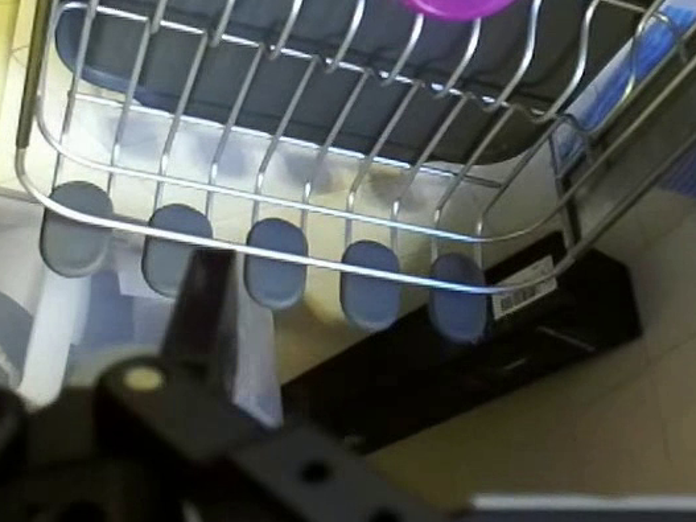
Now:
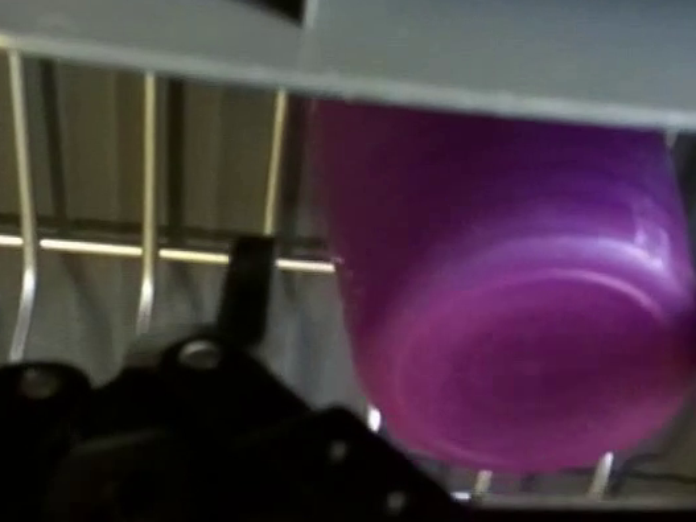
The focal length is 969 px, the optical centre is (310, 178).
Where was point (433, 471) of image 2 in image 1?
[367, 59]
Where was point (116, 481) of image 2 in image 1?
on the gripper
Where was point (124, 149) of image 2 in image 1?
out of view
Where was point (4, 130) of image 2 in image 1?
out of view
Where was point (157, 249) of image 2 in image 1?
out of view
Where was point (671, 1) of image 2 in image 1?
out of view
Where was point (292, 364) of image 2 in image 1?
out of view
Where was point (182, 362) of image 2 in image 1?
on the gripper
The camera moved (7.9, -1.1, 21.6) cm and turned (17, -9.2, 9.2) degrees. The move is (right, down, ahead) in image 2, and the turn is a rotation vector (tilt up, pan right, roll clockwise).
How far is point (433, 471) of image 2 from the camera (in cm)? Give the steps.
Match in image 1: (367, 59)
Lens distortion: small
With the camera's turn undone = (367, 59) rotated by (-17, 9.2, -9.2) degrees = (530, 328)
Shift in y = 328 − 471 = -143 px
Pixels from centre = 328 − 178 = 150 px
Depth = (focal length × move down − pixels from centre × move ahead) ÷ shift = (969 × (-1.1) − 150 × 21.6) ÷ (-143) = (-1065.9 − 3240) ÷ (-143) = -4305.9 ÷ (-143) = 30.1 cm
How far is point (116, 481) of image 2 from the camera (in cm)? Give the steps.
Match in image 1: it moves with the camera, so can't triangulate
Depth by eye ≈ 11.4 cm
